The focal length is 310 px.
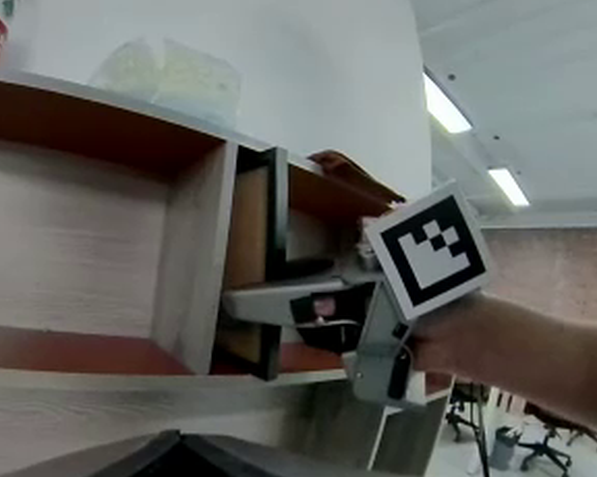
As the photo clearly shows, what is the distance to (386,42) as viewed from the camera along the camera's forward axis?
30.55 inches

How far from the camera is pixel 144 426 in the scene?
12.39 inches

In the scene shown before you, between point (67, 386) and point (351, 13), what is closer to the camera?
point (67, 386)

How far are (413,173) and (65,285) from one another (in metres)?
0.756

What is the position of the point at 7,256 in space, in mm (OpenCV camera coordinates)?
(-286, 10, 222)

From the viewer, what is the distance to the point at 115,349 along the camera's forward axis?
24.9 cm

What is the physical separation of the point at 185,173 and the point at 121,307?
0.172m

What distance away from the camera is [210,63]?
0.947 ft

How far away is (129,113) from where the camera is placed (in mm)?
210

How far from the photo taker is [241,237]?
0.935ft

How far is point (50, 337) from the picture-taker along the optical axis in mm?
227

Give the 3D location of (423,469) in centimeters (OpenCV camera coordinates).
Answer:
(29.8, 45.4, 58.2)

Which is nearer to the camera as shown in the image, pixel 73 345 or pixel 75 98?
pixel 75 98

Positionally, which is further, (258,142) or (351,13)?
(351,13)

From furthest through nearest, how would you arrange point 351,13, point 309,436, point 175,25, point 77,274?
1. point 351,13
2. point 309,436
3. point 175,25
4. point 77,274

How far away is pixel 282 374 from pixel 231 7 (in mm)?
535

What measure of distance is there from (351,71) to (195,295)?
0.583m

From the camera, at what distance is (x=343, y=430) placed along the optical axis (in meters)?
0.464

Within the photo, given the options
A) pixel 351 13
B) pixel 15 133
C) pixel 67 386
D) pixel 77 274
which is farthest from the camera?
pixel 351 13

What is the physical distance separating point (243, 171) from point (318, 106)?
12.94 inches

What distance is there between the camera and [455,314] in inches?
9.53

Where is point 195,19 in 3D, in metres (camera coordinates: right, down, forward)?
(-0.123, -0.328, 0.407)

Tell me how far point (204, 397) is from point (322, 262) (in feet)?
0.835
